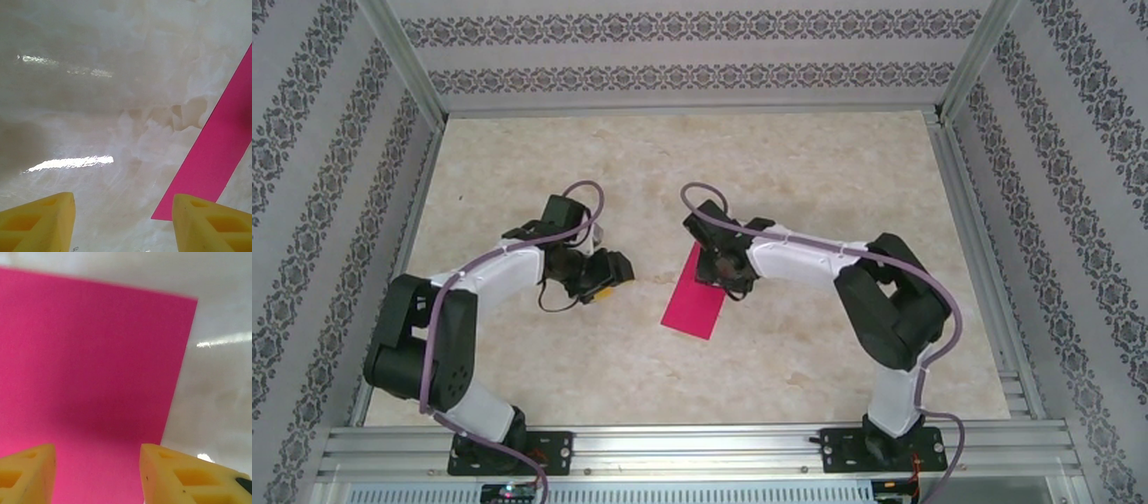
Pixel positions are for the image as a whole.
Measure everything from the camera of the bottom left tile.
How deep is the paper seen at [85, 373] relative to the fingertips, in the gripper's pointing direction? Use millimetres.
25

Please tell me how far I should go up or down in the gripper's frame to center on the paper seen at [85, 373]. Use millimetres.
25 up

